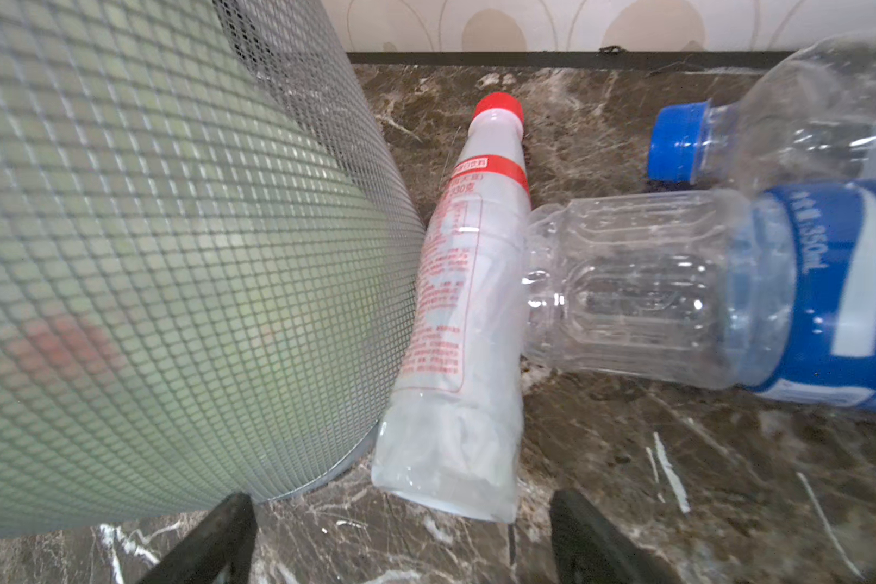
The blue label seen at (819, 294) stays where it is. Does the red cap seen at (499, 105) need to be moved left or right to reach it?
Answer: right
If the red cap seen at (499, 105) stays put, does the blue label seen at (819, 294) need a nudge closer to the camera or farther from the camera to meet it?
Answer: farther
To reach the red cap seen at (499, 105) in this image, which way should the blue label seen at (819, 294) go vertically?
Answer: up
